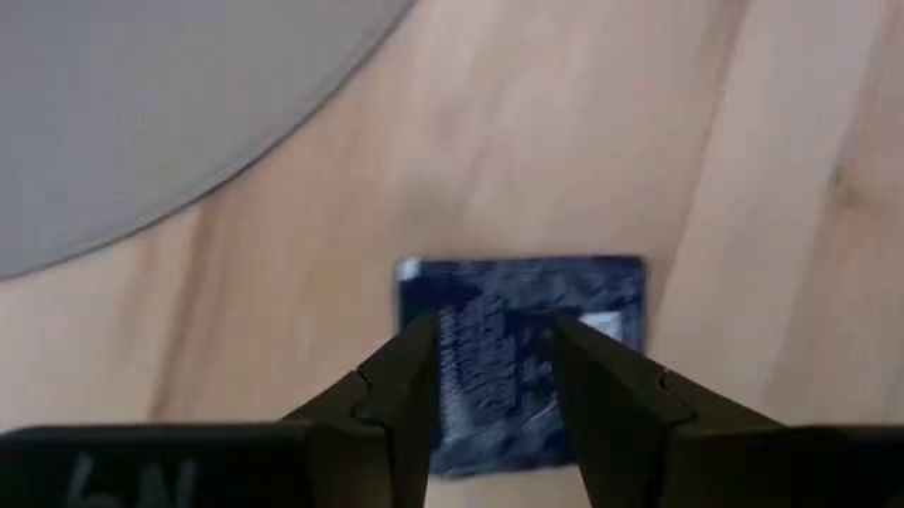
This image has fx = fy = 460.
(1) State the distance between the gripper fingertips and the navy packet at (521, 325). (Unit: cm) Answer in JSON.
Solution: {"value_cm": 2.9}
